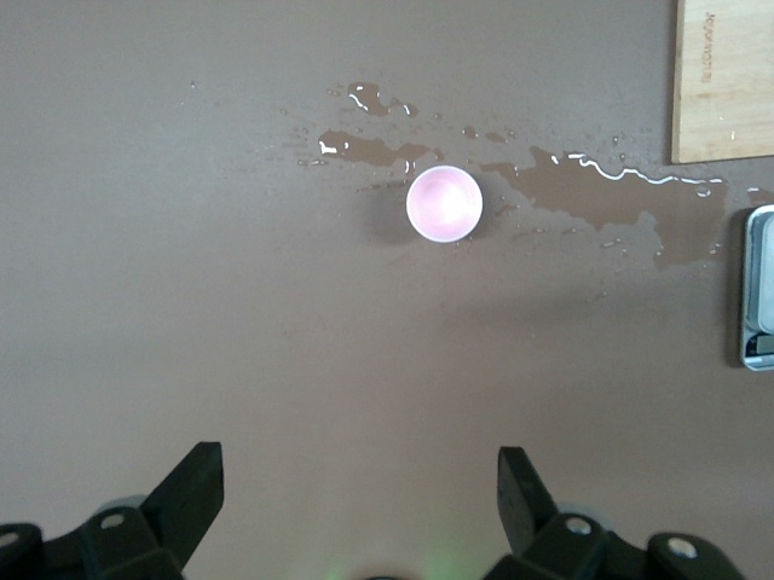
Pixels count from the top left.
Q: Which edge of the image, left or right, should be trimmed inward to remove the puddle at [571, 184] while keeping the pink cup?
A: right
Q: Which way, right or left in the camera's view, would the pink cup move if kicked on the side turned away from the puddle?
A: right
